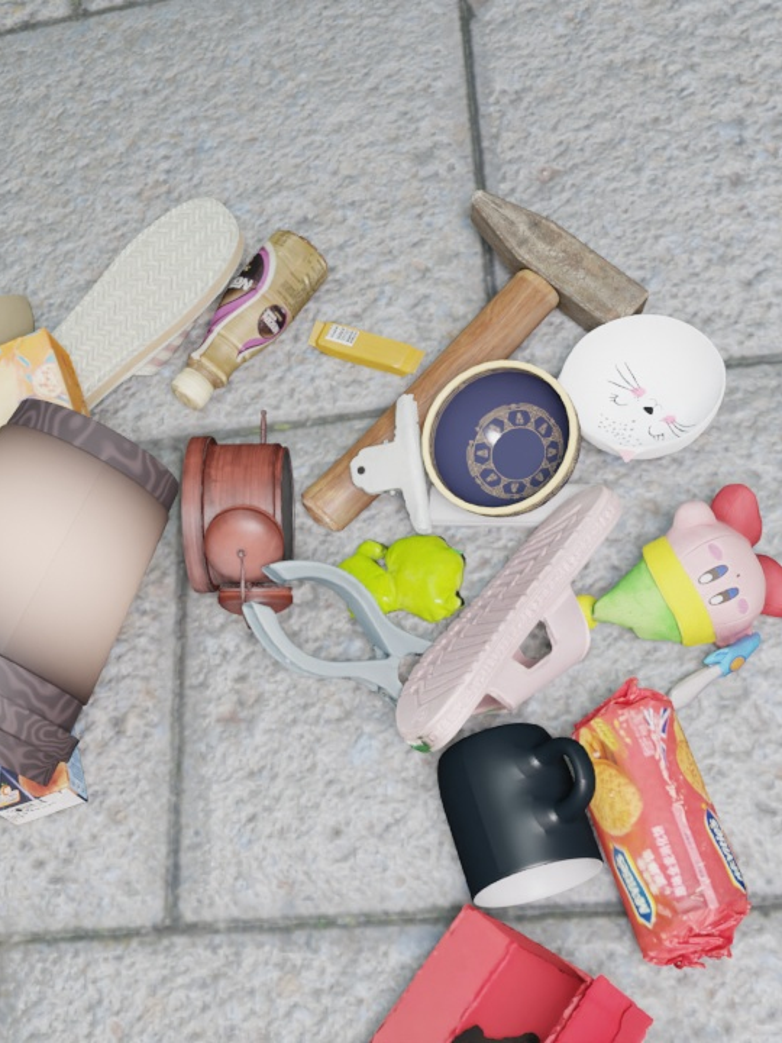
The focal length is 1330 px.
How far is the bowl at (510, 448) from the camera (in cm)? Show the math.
Opposite edges: (422, 438), (579, 438)
Actual size ≈ 11.4 cm
Apparent size = 579 − 422 = 157 px
Depth = focal length × actual size / apparent size = 1330 × 11.4 / 157 = 96.6 cm
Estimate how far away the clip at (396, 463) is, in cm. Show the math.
Opposite edges: (403, 393), (422, 533)
Actual size ≈ 10.4 cm
Apparent size = √((422 − 403)² + (533 − 393)²) = 141 px
Depth = focal length × actual size / apparent size = 1330 × 10.4 / 141 = 98.1 cm
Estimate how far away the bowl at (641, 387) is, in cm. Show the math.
Opposite edges: (556, 377), (726, 377)
Actual size ≈ 12.5 cm
Apparent size = 726 − 556 = 170 px
Depth = focal length × actual size / apparent size = 1330 × 12.5 / 170 = 97.8 cm
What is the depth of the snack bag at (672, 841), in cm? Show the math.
Opposite edges: (615, 692), (716, 959)
Actual size ≈ 17.8 cm
Apparent size = √((716 − 615)² + (959 − 692)²) = 285 px
Depth = focal length × actual size / apparent size = 1330 × 17.8 / 285 = 83.1 cm
